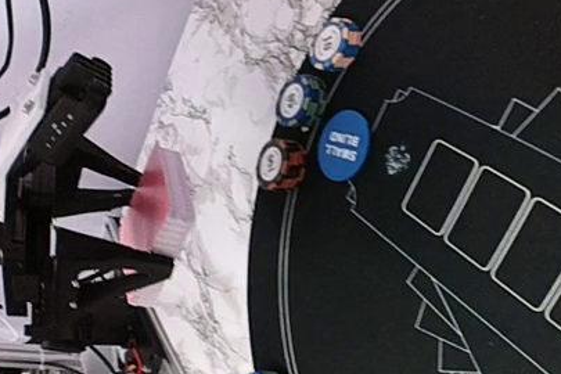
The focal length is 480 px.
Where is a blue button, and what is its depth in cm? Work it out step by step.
Location: (344, 144)
Edges: (344, 111), (344, 180)
Span in the image = 180 - 111 = 69 px
Real span ~ 4.8 cm
Distance from the camera = focal length * real span / span in the image = 480 * 4.8 / 69 = 33.4 cm
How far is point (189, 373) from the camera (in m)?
0.443
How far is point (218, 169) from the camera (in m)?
0.462
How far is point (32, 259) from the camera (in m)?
0.216
